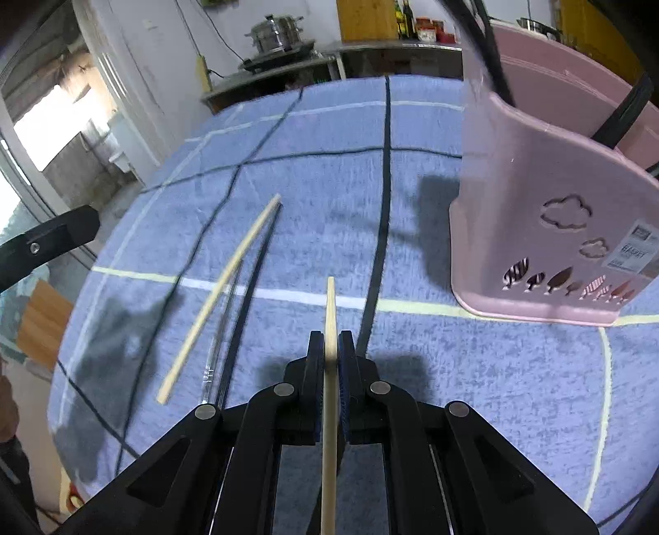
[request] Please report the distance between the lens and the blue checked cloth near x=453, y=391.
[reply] Looks like 10.6cm.
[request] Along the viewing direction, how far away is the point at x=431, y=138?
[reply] The point at x=431, y=138 sits about 22.0cm away.
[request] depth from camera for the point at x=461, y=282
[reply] Estimated at 13.0cm.
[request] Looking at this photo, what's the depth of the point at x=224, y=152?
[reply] Close to 31.4cm.
